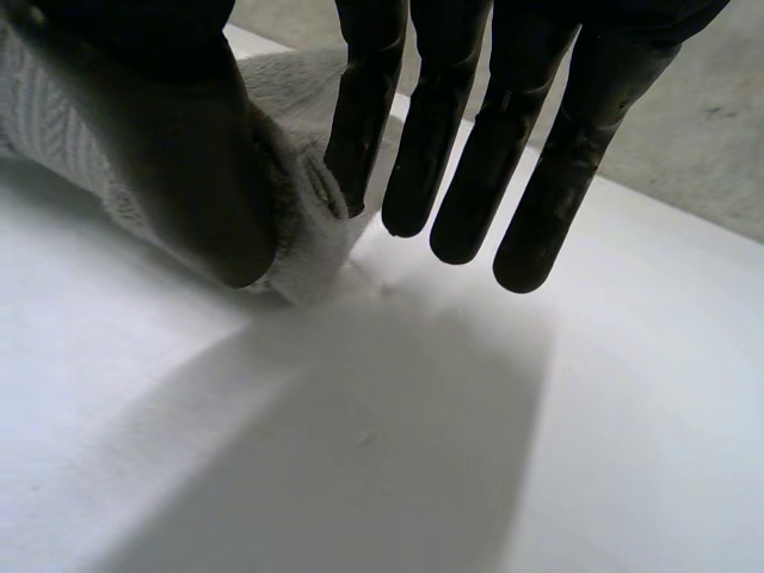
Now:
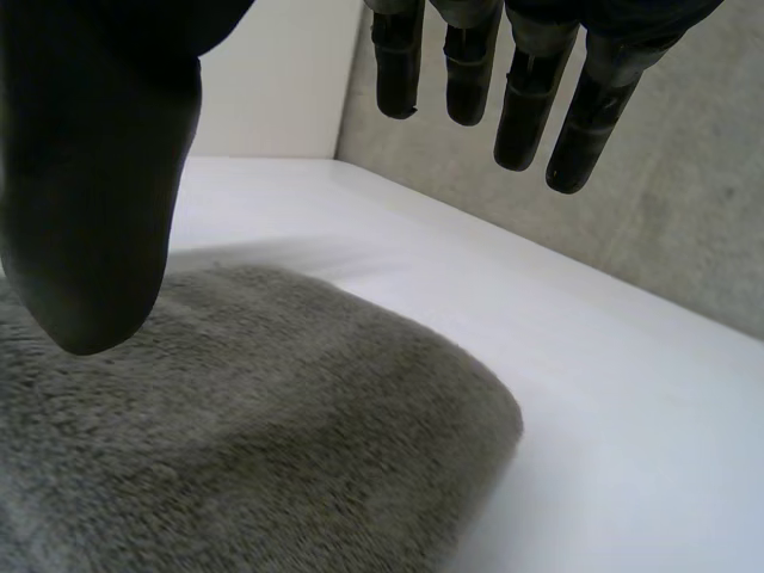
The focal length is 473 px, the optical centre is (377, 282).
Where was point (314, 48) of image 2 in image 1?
out of view
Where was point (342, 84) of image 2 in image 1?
out of view
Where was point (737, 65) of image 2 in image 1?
out of view
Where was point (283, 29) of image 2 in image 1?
out of view
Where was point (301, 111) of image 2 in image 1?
out of view
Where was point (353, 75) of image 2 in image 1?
out of view
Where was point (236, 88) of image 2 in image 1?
out of view
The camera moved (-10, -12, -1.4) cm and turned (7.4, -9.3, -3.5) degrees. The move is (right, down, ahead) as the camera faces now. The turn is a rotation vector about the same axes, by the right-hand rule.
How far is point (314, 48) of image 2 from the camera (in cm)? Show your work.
Same point in image 1: out of view, so can't triangulate
Depth ≈ 83.0 cm
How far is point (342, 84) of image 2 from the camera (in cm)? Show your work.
Same point in image 1: out of view, so can't triangulate
Depth ≈ 91.5 cm
